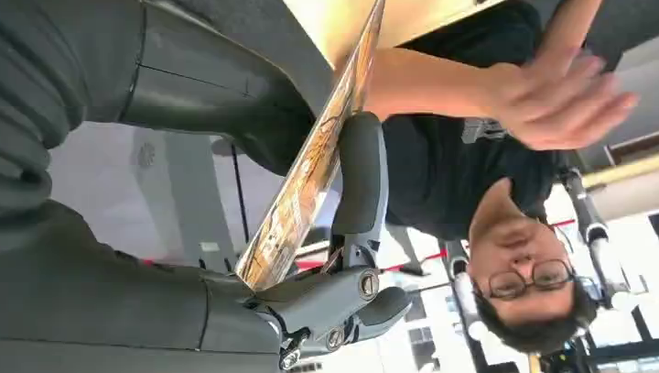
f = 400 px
Which is farther out, the point at (180,179) or the point at (573,186)?
=> The point at (573,186)
Okay, the point at (469,191) versus the point at (450,324): which one's closer to the camera?
=> The point at (469,191)
What's the distance to the point at (186,170) from the camera position?
=> 1.29 meters
Which lies at a shorter distance from the camera: the point at (145,152) or the point at (415,167)?
=> The point at (415,167)
What's the straight distance from the point at (415,167) over to the point at (469,191)?
=> 0.13 meters
What's the distance between the point at (573,186) and the point at (145,152)?
=> 1.74 meters
How far do you reckon the point at (180,179) is from the point at (450,324)?
=> 5.16 meters
